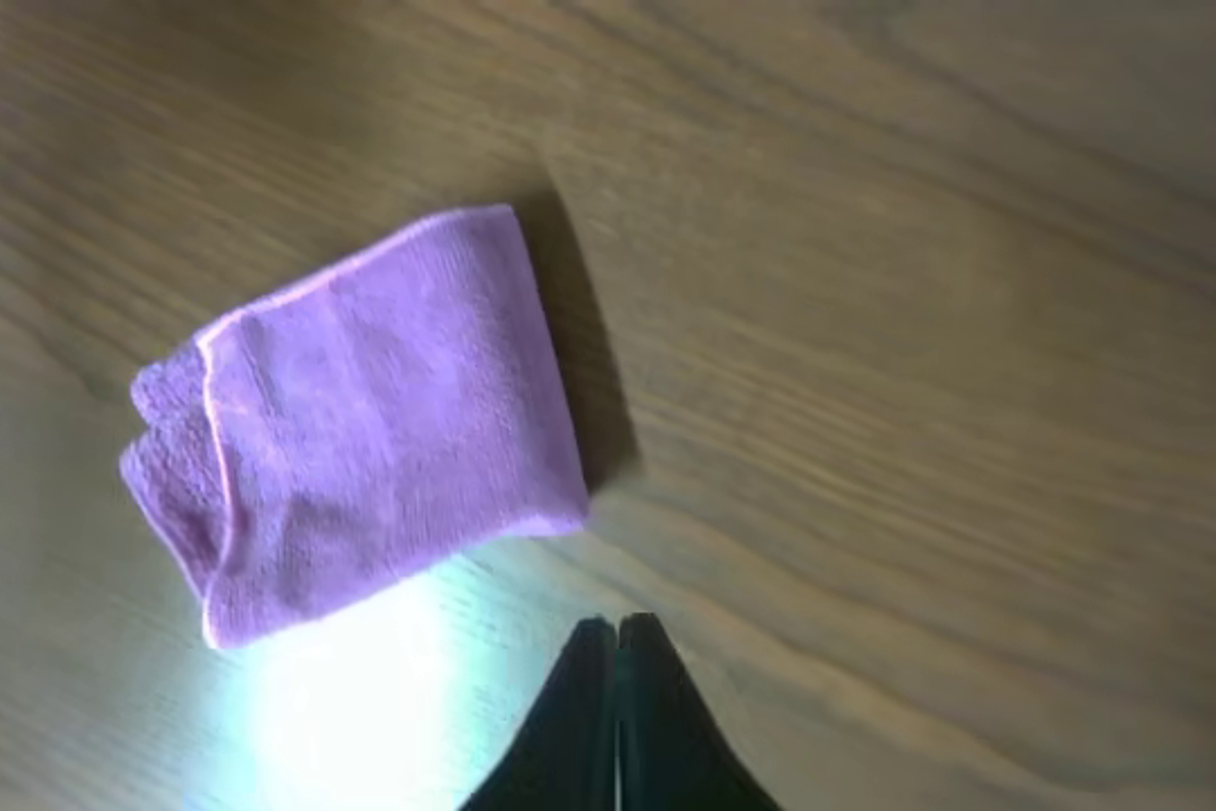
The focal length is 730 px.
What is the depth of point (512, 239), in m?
0.258
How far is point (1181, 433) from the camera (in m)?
0.254
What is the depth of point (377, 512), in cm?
25.5
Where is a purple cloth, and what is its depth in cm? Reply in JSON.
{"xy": [356, 442], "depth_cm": 25.6}
